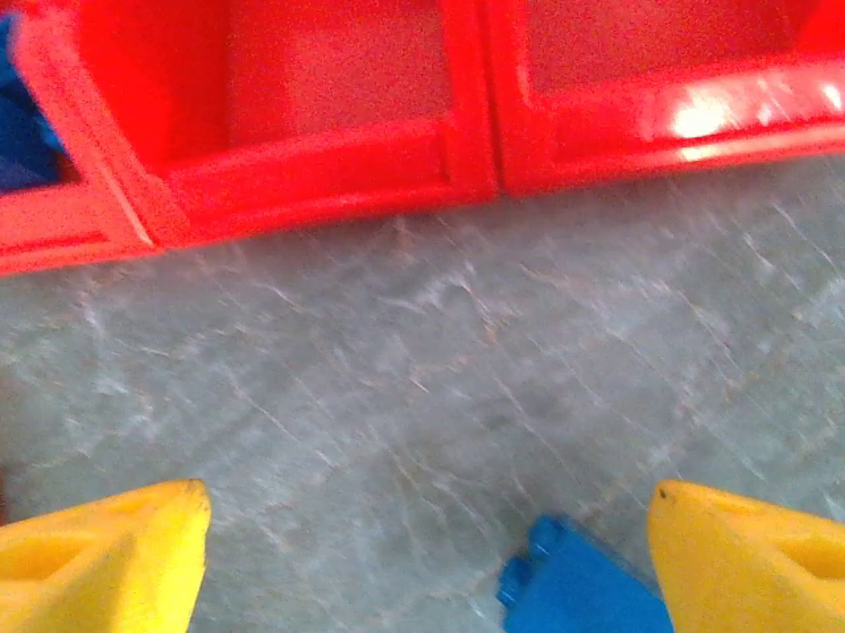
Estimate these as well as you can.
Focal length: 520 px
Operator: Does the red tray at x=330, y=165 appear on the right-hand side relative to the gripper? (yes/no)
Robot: No
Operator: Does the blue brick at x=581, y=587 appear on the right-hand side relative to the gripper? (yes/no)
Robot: Yes
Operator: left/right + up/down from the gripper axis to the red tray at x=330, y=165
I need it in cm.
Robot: 3.1 centimeters to the left and 4.3 centimeters up
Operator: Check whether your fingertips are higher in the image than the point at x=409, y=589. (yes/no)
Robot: Yes
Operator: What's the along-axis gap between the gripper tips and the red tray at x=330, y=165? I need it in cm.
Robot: About 9.8 centimeters
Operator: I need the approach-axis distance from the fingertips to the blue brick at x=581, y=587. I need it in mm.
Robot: About 20 millimeters
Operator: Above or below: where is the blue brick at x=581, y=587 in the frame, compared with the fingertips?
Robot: Below
